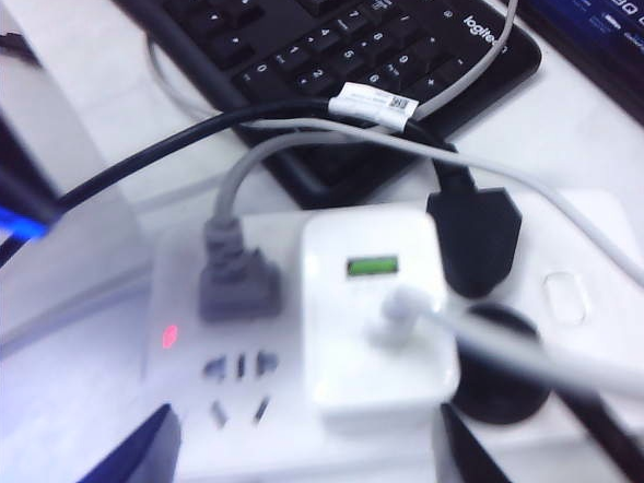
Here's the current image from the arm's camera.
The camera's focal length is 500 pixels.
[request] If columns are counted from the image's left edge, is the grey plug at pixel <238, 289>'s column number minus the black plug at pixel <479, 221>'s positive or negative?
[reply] Negative.
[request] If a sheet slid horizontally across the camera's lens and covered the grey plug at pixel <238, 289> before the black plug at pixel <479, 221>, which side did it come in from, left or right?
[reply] Left.
